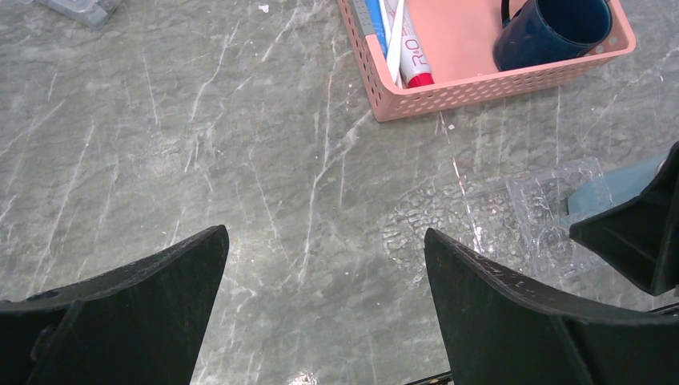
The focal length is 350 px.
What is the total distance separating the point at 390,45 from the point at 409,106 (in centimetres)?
7.9

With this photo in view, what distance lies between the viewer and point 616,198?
1.082ft

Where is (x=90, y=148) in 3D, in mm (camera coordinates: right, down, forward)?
(-247, -46, 341)

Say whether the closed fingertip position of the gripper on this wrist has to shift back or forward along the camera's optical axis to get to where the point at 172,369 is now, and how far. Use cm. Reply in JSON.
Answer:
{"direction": "back", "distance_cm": 4.7}

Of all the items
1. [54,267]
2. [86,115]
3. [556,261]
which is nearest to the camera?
[54,267]

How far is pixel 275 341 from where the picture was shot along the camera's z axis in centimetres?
33.0

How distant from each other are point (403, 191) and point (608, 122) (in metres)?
0.300

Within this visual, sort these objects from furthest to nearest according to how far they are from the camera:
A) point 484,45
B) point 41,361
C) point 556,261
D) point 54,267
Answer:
point 484,45
point 556,261
point 54,267
point 41,361

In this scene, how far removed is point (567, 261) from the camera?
1.287 feet

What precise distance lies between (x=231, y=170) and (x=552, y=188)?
0.370 metres

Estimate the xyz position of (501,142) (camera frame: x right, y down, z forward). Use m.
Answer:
(0.195, -0.063, 0.413)

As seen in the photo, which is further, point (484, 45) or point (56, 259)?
point (484, 45)

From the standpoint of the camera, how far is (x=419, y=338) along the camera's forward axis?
0.351 meters

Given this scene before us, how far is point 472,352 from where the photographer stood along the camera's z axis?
9.5cm

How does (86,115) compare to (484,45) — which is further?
(484,45)

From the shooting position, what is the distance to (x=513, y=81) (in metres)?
0.361

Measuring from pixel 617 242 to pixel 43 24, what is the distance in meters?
0.569

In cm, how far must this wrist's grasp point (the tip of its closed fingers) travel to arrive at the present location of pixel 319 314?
21.7

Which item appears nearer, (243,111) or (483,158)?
(243,111)

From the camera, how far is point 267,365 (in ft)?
1.065

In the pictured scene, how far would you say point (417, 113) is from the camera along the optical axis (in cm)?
38.5

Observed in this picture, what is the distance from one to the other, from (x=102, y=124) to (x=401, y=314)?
36.1cm

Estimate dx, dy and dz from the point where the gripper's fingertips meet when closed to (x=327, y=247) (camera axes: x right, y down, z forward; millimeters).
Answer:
(-5, 37, 207)

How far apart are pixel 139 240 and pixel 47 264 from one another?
0.081 metres

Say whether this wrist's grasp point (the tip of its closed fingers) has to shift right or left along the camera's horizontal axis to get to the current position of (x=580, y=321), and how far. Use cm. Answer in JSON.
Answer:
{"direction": "right", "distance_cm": 4.4}

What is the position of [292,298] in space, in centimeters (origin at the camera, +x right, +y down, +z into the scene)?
(-4.5, 10.2, 34.0)

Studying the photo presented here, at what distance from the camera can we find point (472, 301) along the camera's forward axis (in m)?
0.096
